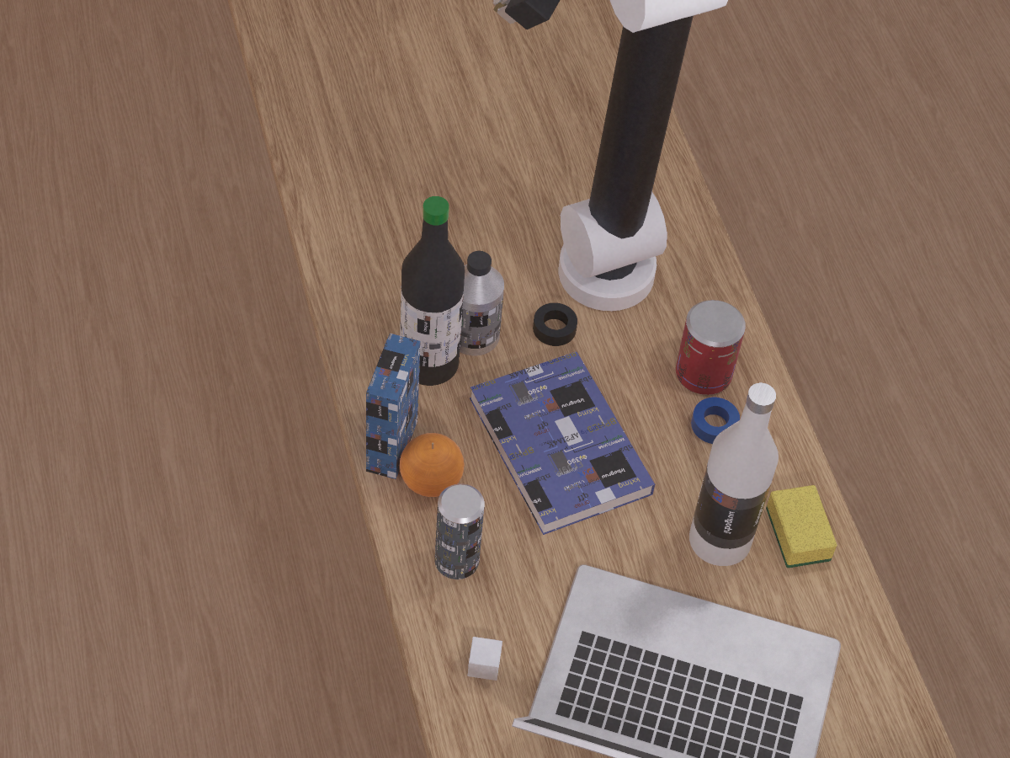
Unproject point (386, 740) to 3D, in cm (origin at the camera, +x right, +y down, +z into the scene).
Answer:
(-18.1, 55.2, 287.4)

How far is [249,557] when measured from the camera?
3.049m

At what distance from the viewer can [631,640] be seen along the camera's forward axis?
217.6 centimetres

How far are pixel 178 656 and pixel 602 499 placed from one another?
0.957 meters

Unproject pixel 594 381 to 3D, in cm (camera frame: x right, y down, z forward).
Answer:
(11.3, 0.4, 237.8)

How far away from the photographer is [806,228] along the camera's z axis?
353.7cm

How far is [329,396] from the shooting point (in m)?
3.246

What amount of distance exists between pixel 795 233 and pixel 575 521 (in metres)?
1.403

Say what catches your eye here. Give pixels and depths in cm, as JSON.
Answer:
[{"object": "can", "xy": [459, 531], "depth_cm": 213.1}, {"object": "sponge", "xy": [800, 526], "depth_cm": 225.1}]

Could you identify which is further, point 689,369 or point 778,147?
point 778,147

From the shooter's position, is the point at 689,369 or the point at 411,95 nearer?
the point at 689,369

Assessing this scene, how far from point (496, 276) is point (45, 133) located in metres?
1.534

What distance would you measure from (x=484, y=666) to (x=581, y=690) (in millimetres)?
114

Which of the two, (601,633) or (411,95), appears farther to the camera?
(411,95)

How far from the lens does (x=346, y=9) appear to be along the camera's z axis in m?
2.783

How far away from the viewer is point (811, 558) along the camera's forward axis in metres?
2.252

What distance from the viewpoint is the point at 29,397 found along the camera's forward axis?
3.209 meters

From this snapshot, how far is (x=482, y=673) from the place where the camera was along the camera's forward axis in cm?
213.9
